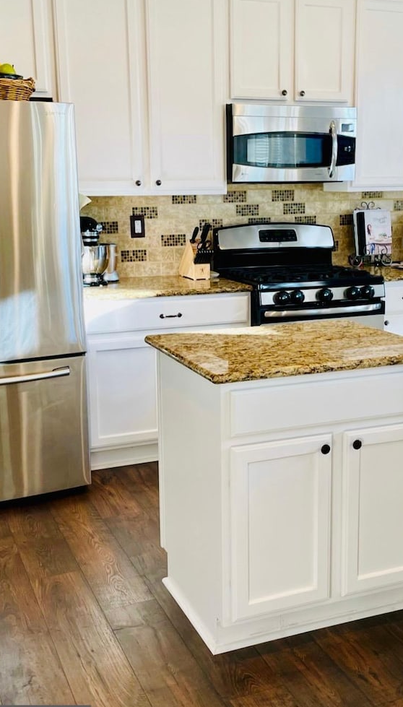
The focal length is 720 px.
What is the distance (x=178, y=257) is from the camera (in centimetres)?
430

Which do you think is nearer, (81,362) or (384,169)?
(81,362)

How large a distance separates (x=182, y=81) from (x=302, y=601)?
2741 millimetres

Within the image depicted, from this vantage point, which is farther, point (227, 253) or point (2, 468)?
point (227, 253)

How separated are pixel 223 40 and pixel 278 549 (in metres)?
2.81

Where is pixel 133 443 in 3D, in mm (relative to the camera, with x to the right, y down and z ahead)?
(-354, 469, 3791)

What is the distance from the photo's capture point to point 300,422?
2097mm

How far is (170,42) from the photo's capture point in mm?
3737

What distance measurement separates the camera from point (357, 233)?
15.4 feet

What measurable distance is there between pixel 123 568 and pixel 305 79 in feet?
9.25

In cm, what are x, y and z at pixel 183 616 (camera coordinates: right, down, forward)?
(-6, 88, 242)

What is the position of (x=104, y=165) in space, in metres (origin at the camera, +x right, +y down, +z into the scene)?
(-0.50, -0.98, 3.74)

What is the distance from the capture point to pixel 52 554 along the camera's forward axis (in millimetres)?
2872

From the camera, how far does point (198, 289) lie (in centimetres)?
374

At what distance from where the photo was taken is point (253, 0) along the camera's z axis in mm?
3847

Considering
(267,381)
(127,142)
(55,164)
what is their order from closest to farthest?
(267,381)
(55,164)
(127,142)

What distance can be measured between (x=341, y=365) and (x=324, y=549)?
57 centimetres

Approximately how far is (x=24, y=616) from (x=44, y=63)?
256cm

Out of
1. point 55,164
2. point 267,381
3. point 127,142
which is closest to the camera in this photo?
point 267,381

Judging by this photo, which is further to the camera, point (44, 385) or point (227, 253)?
point (227, 253)

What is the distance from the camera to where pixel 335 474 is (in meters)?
2.18

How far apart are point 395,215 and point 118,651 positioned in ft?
11.6

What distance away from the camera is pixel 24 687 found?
205 cm
